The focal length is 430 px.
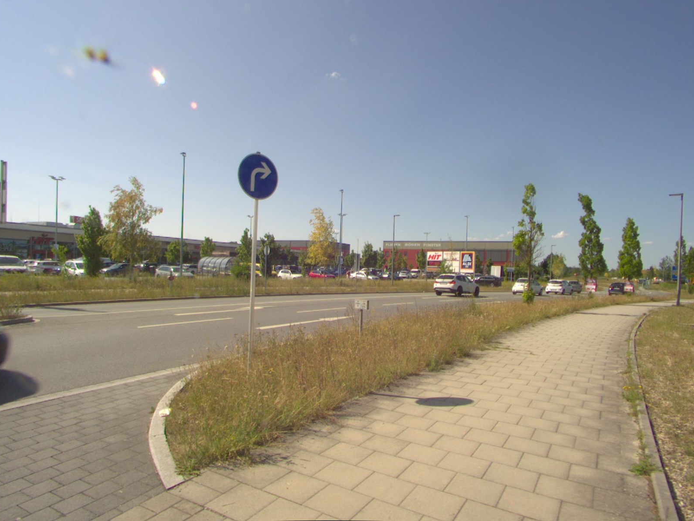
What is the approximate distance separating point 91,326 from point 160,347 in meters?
3.21

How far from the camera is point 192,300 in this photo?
732 inches

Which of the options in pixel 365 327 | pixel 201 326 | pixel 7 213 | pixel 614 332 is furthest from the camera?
pixel 7 213

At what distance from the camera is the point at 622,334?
39.7ft

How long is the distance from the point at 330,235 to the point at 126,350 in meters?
31.8

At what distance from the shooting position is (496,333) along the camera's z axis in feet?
35.6

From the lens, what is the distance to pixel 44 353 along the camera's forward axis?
6.94 metres

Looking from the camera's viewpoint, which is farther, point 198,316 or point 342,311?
point 342,311

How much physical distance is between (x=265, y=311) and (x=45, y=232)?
6814cm

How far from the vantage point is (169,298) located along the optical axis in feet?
61.7

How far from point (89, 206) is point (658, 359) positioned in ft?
105

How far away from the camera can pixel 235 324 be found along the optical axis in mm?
11335

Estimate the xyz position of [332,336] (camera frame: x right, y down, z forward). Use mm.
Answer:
(-319, 1536, 8967)

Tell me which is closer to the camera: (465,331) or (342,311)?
(465,331)

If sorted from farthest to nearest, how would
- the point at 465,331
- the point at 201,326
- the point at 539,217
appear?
the point at 539,217 → the point at 201,326 → the point at 465,331

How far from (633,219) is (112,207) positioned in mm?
40098

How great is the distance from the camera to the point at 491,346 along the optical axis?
9328 mm

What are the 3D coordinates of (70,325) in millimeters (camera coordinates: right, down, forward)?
(-6533, 1482, 9750)

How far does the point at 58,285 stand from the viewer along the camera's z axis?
56.6 ft

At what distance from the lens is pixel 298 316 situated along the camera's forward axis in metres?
14.0

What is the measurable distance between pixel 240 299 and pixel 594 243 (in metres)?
23.7

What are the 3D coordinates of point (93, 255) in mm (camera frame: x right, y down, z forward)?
(-17870, -366, 29141)

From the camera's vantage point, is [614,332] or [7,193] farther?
[7,193]
